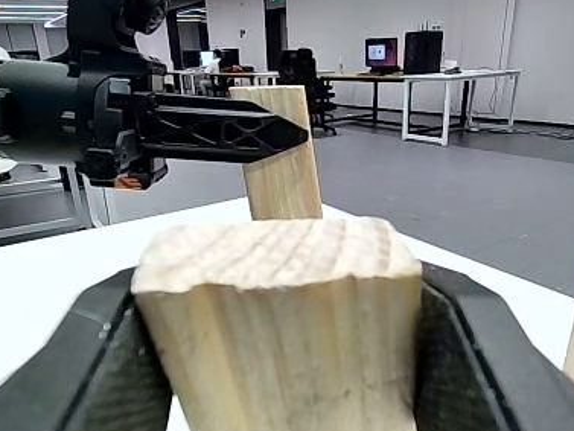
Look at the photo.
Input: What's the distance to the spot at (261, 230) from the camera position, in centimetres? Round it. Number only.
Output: 9
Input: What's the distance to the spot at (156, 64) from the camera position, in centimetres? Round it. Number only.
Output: 23
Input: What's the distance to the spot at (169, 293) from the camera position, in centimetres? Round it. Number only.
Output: 7
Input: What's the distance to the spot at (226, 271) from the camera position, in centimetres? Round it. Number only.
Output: 7
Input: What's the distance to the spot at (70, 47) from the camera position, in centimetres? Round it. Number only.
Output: 23
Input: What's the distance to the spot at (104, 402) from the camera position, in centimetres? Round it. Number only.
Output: 6
